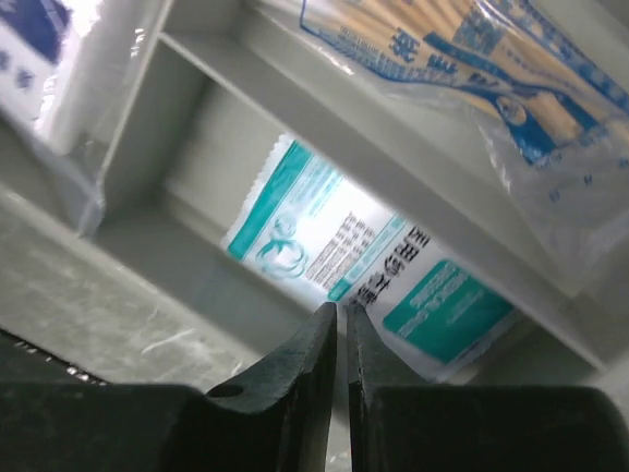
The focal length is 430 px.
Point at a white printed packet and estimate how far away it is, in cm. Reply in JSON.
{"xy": [311, 231], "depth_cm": 13.9}
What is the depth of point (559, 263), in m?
0.121
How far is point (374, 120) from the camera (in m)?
0.129
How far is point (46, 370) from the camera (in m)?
0.209
